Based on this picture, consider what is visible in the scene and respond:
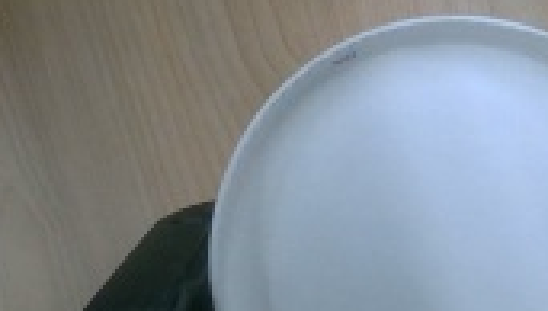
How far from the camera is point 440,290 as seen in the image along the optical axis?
0.07 meters

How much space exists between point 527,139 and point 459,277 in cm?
1.7

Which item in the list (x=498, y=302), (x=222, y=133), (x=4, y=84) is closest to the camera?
(x=498, y=302)

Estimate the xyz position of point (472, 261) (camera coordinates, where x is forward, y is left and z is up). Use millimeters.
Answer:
(74, -22, -12)

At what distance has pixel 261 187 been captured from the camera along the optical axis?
80mm

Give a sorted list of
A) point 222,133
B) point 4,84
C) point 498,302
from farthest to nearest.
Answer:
point 4,84, point 222,133, point 498,302

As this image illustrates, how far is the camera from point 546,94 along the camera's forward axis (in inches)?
3.00

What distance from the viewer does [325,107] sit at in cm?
8.0

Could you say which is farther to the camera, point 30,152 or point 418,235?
point 30,152

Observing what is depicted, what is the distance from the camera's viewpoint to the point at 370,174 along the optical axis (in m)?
0.08

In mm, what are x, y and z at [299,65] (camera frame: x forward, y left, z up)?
(295, -12, 37)

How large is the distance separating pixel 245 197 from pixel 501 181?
0.094 ft

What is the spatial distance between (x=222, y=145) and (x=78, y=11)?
0.09m

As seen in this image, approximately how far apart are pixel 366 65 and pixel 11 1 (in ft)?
0.93

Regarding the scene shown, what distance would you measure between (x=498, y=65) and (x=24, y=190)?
258 mm

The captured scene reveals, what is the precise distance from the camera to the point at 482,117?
7.7cm

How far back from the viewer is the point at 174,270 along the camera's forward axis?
0.257 ft

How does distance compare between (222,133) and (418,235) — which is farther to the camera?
(222,133)

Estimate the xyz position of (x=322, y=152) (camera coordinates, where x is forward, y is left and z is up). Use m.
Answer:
(0.079, -0.006, 0.000)

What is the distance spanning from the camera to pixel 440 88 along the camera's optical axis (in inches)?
3.08

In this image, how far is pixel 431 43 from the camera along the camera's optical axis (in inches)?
3.12

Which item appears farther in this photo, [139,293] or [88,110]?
[88,110]

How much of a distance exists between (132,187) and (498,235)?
0.23 metres
